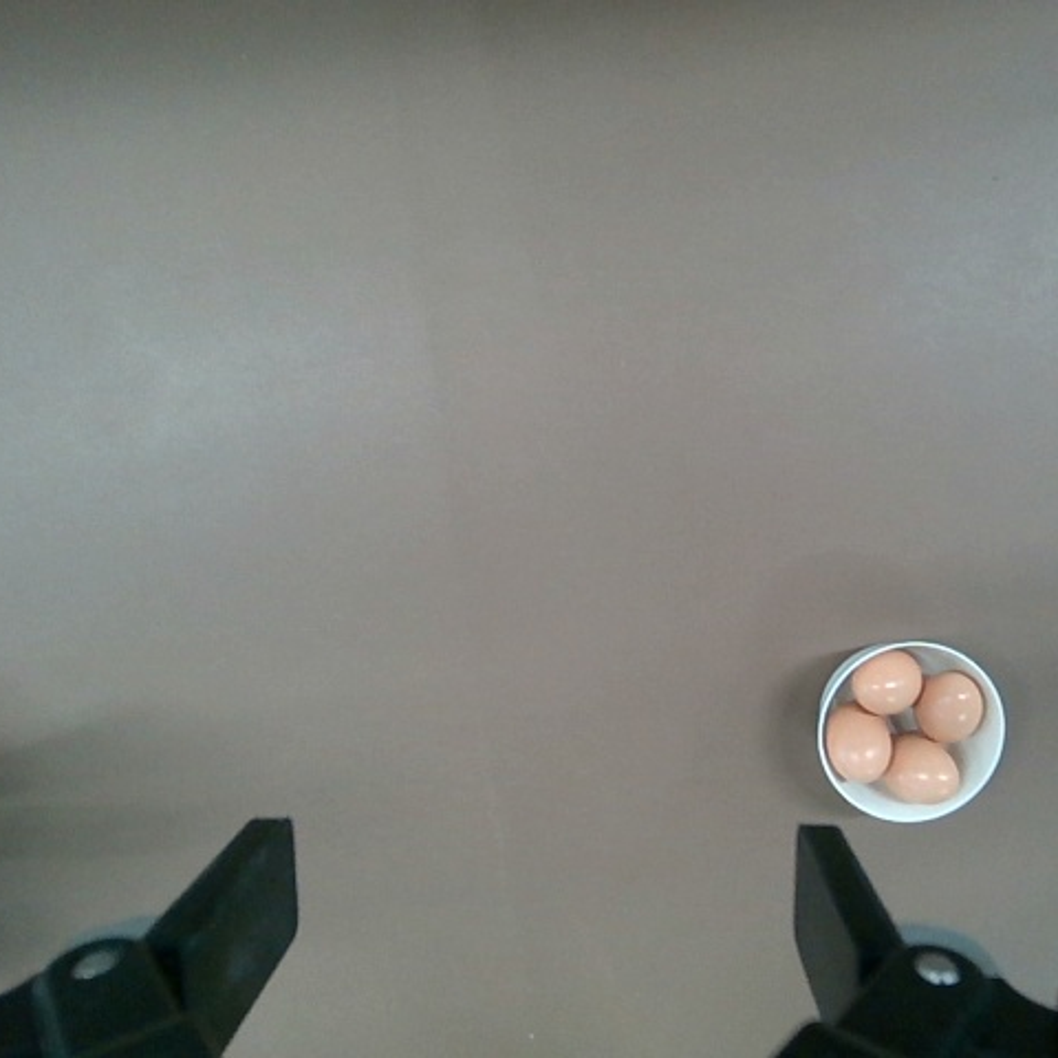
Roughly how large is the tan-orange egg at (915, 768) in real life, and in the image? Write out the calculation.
Physical span: about 4.3 cm
Opposite edges: (891, 761), (960, 783)
Span in the image = sqrt((960 - 891)^2 + (783 - 761)^2) = 72 px
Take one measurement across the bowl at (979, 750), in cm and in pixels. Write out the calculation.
Physical span: about 11.3 cm
Opposite edges: (911, 642), (911, 821)
Span in the image = 821 - 642 = 179 px
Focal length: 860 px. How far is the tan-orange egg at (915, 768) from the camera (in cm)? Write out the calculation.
Distance = focal length * physical span / span in the image = 860 * 4.3 / 72 = 51.4 cm
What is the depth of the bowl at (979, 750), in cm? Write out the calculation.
Distance = focal length * physical span / span in the image = 860 * 11.3 / 179 = 54.3 cm
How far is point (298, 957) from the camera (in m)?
0.608
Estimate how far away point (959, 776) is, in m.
0.534
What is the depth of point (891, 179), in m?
0.540
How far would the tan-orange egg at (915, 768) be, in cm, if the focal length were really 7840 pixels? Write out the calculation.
Distance = focal length * physical span / span in the image = 7840 * 4.3 / 72 = 468.2 cm
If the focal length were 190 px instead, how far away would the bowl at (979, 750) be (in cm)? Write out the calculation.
Distance = focal length * physical span / span in the image = 190 * 11.3 / 179 = 12.0 cm
